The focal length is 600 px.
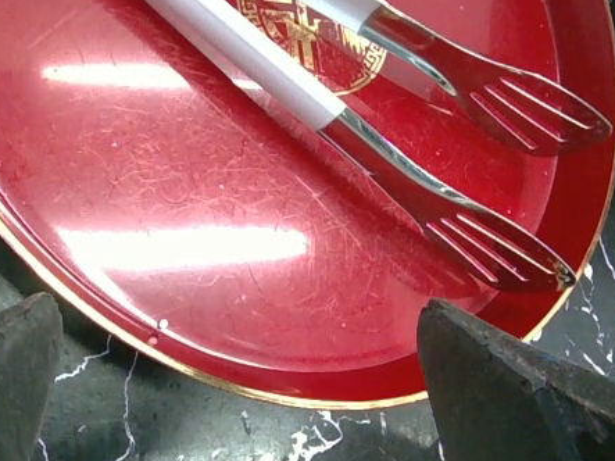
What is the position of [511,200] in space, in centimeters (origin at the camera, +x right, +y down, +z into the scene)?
(9.0, -1.3, 27.9)

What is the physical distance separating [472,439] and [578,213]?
187 millimetres

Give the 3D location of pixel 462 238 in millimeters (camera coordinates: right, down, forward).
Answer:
(58, 3, 233)

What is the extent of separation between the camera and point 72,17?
0.631ft

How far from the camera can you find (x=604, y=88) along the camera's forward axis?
29.4cm

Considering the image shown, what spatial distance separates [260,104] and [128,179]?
0.06 metres

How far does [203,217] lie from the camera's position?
8.00 inches

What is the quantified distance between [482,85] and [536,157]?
0.06 metres

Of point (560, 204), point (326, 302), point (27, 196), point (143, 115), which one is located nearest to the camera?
point (27, 196)

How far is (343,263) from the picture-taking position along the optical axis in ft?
0.75

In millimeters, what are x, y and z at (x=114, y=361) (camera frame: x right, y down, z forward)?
(-61, 41, 183)

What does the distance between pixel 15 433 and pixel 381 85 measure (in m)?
0.19

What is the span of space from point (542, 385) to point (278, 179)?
14.2 cm

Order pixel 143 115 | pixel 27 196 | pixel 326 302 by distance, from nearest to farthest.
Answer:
pixel 27 196 → pixel 143 115 → pixel 326 302

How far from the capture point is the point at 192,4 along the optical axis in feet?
0.63

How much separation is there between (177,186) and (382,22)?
10.2 cm

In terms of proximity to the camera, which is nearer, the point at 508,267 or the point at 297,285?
the point at 297,285

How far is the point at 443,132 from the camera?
264 millimetres

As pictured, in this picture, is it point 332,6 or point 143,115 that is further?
point 332,6

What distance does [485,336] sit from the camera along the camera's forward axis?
0.12 metres

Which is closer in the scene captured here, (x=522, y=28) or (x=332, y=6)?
(x=332, y=6)

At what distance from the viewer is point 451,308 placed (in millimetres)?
138

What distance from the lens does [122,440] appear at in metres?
0.18
